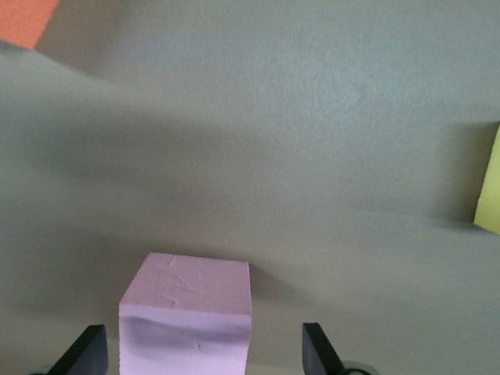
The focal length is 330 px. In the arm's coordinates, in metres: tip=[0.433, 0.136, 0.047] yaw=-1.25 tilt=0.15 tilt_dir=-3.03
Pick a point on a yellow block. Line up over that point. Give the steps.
Yellow block: pixel (487, 214)
Where the gripper would land: (205, 328)
Error right in the picture ≈ 0.162 m
Error up in the picture ≈ 0.045 m
Picture right, in the arm's axes = (cos(yaw), sin(yaw)) = (cos(-1.25), sin(-1.25)) = (0.315, -0.949)
Picture up, in the arm's axes = (-sin(yaw), cos(yaw)) = (0.949, 0.315)
Move = error right × picture right + error up × picture up = 0.162 × (0.315, -0.949) + 0.045 × (0.949, 0.315) = (0.094, -0.140) m
Goal = tip + move = (0.433, 0.136) + (0.094, -0.140) = (0.527, -0.004) m
Length of the move = √(0.094² + (-0.140)²) = 0.169 m
Already lined up (within 0.02 m)? 0.169 ≥ 0.02, so no
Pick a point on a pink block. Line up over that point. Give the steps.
Pink block: pixel (185, 306)
Where the gripper would land: (205, 328)
Error right in the picture ≈ -0.008 m
Error up in the picture ≈ 0.017 m
Picture right, in the arm's axes = (cos(yaw), sin(yaw)) = (cos(-1.25), sin(-1.25)) = (0.315, -0.949)
Picture up, in the arm's axes = (-sin(yaw), cos(yaw)) = (0.949, 0.315)
Move = error right × picture right + error up × picture up = -0.008 × (0.315, -0.949) + 0.017 × (0.949, 0.315) = (0.014, 0.013) m
Goal = tip + move = (0.433, 0.136) + (0.014, 0.013) = (0.447, 0.149) m
Length of the move = √(0.014² + 0.013²) = 0.019 m
Already lined up (within 0.02 m)? 0.019 < 0.02, so yes
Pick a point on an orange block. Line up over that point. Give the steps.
Orange block: pixel (17, 21)
Where the gripper would land: (205, 328)
Error right in the picture ≈ -0.089 m
Error up in the picture ≈ 0.147 m
Picture right, in the arm's axes = (cos(yaw), sin(yaw)) = (cos(-1.25), sin(-1.25)) = (0.315, -0.949)
Picture up, in the arm's axes = (-sin(yaw), cos(yaw)) = (0.949, 0.315)
Move = error right × picture right + error up × picture up = -0.089 × (0.315, -0.949) + 0.147 × (0.949, 0.315) = (0.111, 0.131) m
Goal = tip + move = (0.433, 0.136) + (0.111, 0.131) = (0.544, 0.267) m
Length of the move = √(0.111² + 0.131²) = 0.172 m
Already lined up (within 0.02 m)? 0.172 ≥ 0.02, so no
